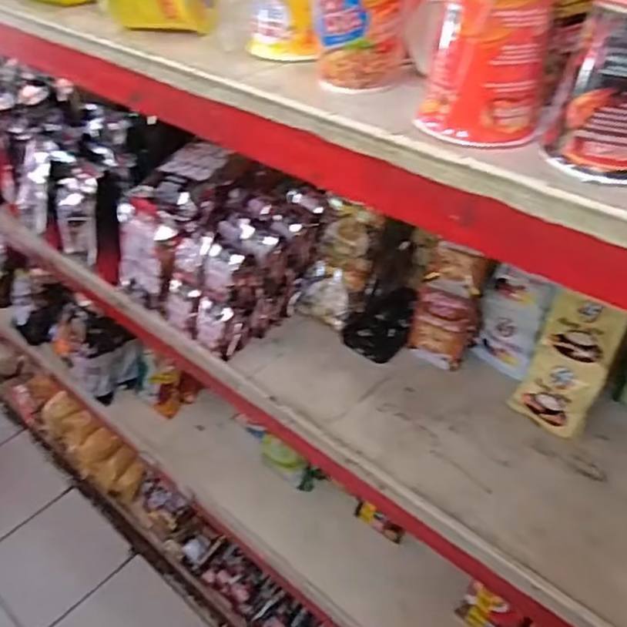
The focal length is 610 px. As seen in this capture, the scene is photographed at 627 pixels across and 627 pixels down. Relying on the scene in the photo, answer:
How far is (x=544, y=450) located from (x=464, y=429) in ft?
0.33

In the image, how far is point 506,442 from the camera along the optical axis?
756mm

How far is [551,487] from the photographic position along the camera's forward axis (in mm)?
697

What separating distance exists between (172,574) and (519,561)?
114.1 centimetres

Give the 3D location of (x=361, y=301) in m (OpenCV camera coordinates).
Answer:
(0.071, -0.018, 0.902)

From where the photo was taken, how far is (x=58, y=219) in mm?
1017

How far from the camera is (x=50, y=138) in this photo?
101.2cm

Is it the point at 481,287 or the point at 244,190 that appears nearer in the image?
the point at 481,287

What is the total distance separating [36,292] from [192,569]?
764 millimetres

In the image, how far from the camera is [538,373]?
2.493ft

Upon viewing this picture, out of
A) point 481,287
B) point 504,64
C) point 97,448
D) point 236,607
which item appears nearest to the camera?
point 504,64

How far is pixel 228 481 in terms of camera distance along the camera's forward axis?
116.7 cm

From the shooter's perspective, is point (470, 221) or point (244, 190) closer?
point (470, 221)

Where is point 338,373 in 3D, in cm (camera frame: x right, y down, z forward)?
(3.5, 8.5, 85.6)

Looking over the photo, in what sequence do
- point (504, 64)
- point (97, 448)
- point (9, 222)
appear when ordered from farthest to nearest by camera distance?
point (97, 448)
point (9, 222)
point (504, 64)

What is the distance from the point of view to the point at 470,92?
1.496 feet

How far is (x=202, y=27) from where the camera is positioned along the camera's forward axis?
27.71 inches

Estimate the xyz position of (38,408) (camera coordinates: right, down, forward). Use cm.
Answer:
(-81.1, 28.1, 180.4)

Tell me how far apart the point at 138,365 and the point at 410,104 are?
996 mm

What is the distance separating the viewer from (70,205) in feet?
3.21

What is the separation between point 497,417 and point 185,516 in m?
0.98

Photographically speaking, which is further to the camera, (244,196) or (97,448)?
(97,448)

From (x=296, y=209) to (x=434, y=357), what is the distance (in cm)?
28.6
